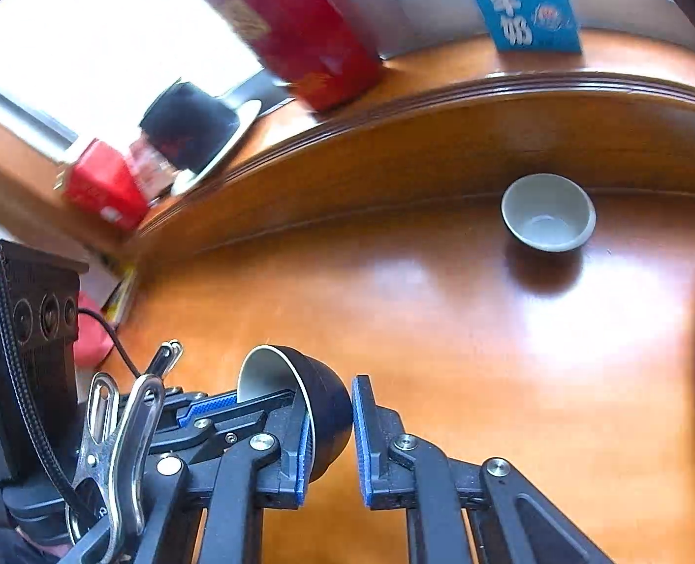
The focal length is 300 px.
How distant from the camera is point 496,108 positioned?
145mm

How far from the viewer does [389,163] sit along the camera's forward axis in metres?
0.216

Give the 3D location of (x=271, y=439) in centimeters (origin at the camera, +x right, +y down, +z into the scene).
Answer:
(-2.1, 4.4, 7.6)

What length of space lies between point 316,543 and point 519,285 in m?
0.220

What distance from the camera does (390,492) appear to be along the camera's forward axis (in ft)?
0.197

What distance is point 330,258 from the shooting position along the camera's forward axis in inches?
10.57

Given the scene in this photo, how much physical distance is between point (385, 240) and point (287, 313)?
10.7cm

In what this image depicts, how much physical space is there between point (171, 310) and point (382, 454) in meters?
0.455

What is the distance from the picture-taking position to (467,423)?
0.149 metres

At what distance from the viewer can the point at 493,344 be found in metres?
0.163

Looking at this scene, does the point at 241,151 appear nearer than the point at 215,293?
Yes

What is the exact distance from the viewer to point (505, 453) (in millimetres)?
129

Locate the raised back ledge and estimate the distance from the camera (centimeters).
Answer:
(434, 123), 17.3 centimeters

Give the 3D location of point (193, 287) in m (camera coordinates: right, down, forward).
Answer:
(-0.223, 0.005, 0.402)

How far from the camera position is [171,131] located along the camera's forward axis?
0.797 feet

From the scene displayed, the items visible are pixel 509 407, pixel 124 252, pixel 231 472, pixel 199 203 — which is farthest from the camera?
pixel 124 252

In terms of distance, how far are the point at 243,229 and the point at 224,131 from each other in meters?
0.128

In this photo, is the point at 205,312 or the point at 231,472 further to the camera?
the point at 205,312
